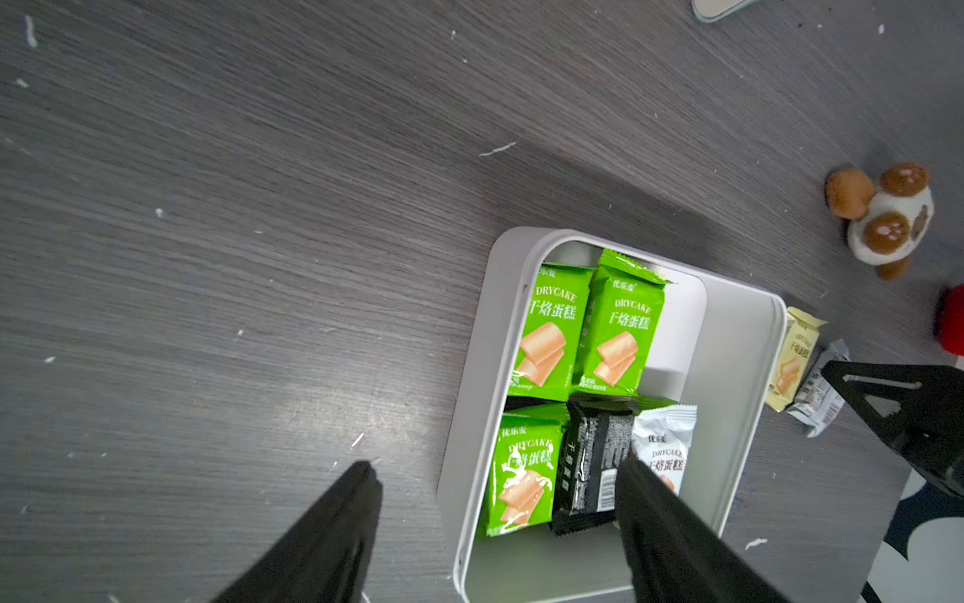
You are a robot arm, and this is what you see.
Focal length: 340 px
The left/right gap between the gripper fingers and the pale yellow packet @ (805, 325) measures 0.277 m to the right.
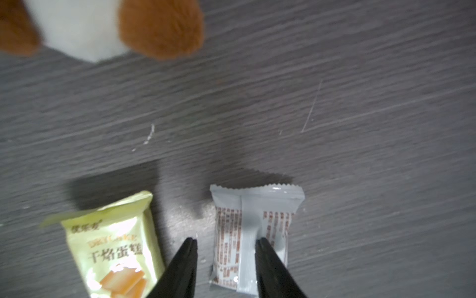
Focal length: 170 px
The left/right gap between the gripper fingers and the white packet @ (255, 212) measures 0.013 m to the right.
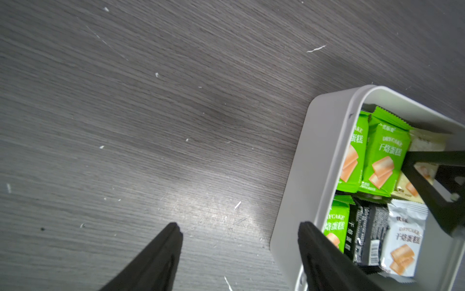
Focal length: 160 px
The left/right gap between the gripper fingers and the storage box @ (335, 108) measures 0.086 m to the right.
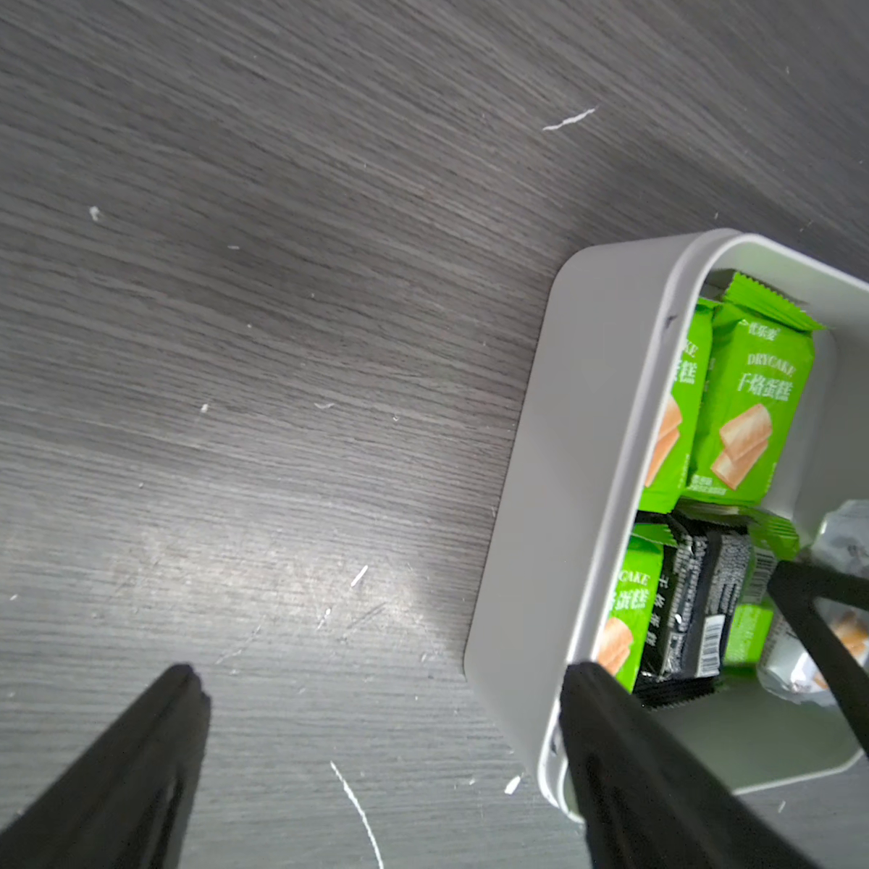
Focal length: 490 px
The left/right gap between the gripper fingers and the white packet @ (861, 532) measures 0.204 m to the right.
